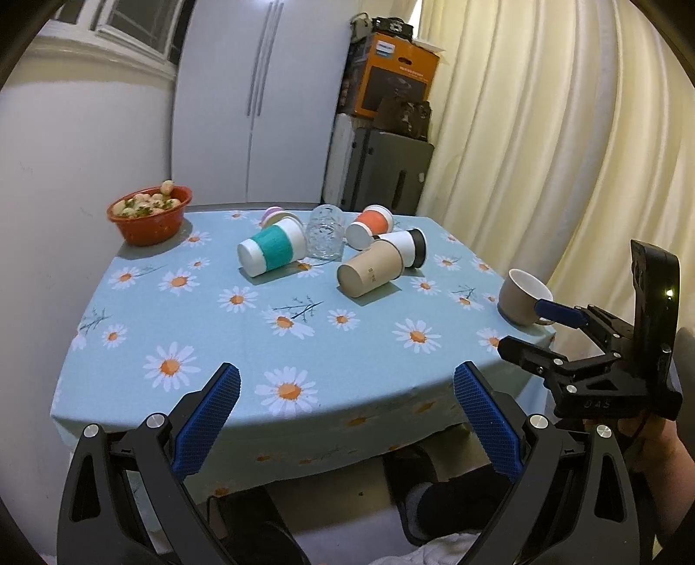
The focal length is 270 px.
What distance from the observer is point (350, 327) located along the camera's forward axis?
339 millimetres

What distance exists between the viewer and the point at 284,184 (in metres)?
1.616

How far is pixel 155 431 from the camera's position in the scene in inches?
2.28

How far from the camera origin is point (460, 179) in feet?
3.730

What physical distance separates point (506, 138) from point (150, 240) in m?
1.270

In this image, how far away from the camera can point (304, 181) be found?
1.650 m

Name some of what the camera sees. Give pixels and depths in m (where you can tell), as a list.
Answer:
- plain brown cup (370,273): 0.369 m
- curtain (543,144): 0.711 m
- blue daisy cloth (243,339): 0.288 m
- beige mug (521,297): 0.377 m
- orange cup (372,225): 0.496 m
- black band (419,247)

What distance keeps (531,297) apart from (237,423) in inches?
17.41

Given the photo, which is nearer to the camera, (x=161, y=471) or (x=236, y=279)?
(x=161, y=471)

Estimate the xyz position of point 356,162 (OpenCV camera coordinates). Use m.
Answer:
(0.043, -0.699, 1.354)

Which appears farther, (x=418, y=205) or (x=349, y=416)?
(x=418, y=205)

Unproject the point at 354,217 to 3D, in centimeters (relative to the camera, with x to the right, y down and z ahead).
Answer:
(1.5, -18.3, 65.2)

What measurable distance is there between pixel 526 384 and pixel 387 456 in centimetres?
36.7

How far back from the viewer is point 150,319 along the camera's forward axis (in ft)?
0.891

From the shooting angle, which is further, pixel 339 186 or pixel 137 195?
pixel 339 186

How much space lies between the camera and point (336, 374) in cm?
27.7

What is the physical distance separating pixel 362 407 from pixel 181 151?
1686 millimetres

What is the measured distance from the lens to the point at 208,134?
1.229m
